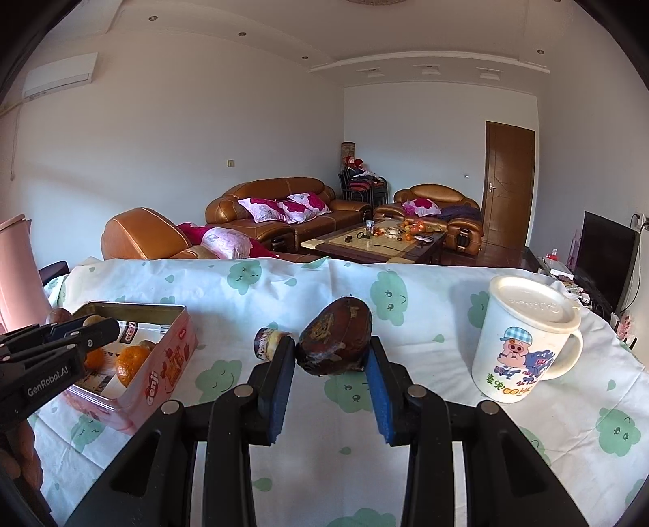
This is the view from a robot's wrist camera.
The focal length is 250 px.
- the point at [149, 454] ↔ the dark fruit at pixel [335, 334] distance: 0.1 metres.
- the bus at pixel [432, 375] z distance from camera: Not in this picture.
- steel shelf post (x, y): No steel shelf post in view.
